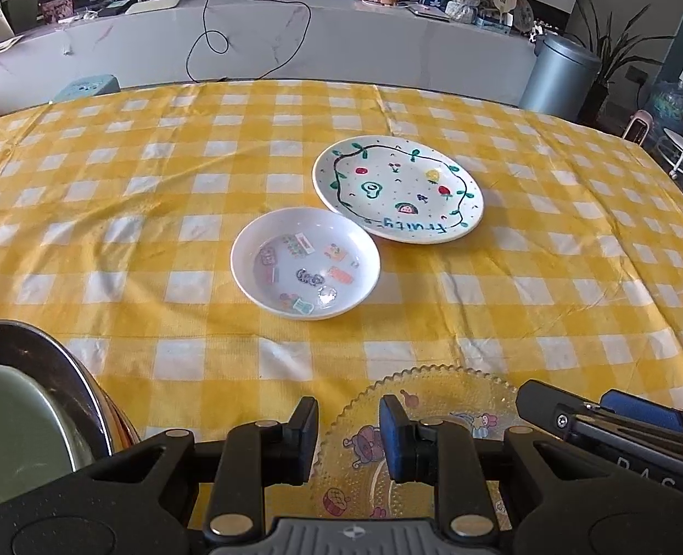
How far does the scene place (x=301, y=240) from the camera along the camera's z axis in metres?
0.302

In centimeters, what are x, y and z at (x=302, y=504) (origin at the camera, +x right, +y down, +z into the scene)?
(-2.0, 11.5, 18.5)

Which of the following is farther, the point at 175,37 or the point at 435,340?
the point at 175,37

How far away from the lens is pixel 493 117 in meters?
0.517

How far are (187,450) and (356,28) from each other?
5.206 feet

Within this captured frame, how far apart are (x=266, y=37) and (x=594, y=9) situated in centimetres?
156.6

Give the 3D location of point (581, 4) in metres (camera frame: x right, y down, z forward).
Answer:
(1.135, -1.355, 1.399)

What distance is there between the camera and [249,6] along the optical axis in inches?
47.84

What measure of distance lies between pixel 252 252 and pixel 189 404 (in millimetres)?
116

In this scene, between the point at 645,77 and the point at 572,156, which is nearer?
the point at 572,156

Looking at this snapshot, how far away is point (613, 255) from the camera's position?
0.354 metres

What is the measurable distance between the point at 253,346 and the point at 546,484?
20.1 centimetres

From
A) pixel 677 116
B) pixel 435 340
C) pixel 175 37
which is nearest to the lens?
pixel 435 340

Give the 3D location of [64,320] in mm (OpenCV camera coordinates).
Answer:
(-191, 26, 235)

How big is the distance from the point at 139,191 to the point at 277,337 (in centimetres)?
19.5

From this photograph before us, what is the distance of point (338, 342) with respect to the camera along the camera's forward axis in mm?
253

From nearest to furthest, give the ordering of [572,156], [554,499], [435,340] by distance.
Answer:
1. [554,499]
2. [435,340]
3. [572,156]

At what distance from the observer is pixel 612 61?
1.451 m

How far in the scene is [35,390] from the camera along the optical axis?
105mm

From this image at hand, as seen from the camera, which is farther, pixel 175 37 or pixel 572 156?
pixel 175 37

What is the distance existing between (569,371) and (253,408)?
8.61 inches

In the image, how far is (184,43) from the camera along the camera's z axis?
1263 millimetres

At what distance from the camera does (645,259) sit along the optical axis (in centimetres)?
36.6
